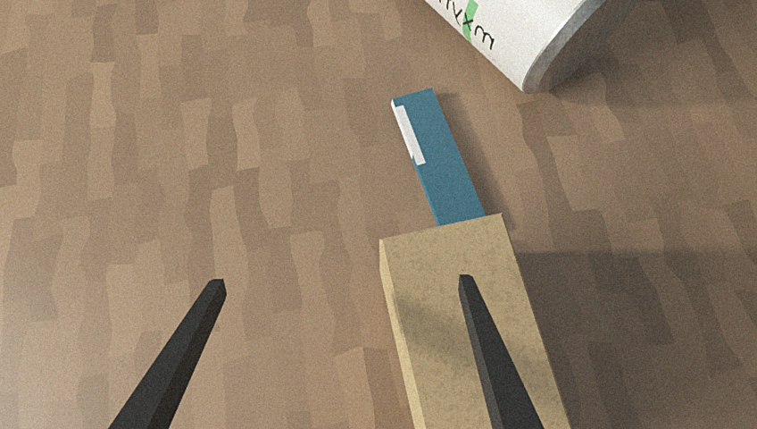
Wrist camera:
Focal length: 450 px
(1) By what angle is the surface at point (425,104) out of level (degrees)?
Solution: 0
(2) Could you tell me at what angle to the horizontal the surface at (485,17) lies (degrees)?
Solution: 79
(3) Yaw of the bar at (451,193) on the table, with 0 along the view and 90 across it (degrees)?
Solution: 17
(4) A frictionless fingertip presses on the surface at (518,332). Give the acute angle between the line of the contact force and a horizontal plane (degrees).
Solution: 90
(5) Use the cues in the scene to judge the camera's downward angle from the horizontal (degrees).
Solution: 72
